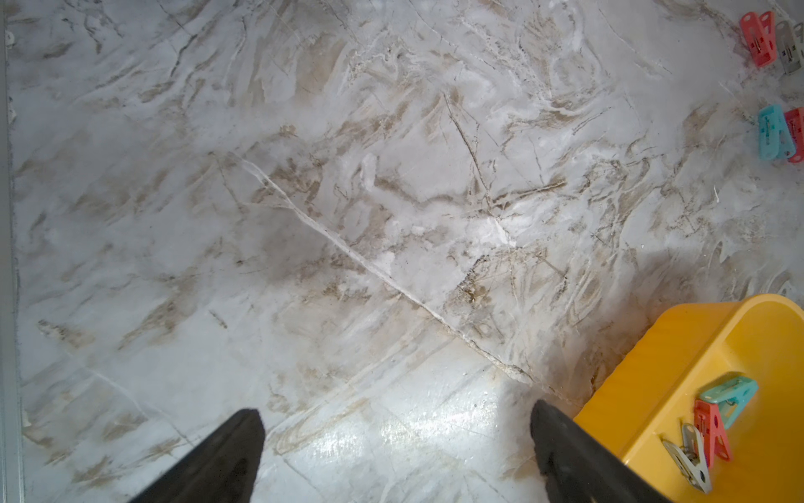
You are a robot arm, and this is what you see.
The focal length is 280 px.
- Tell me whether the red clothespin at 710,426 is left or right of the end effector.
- Right, no doubt.
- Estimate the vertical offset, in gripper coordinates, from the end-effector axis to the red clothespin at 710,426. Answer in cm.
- Move 15.5 cm down.
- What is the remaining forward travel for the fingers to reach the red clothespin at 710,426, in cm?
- It's 10.5 cm.
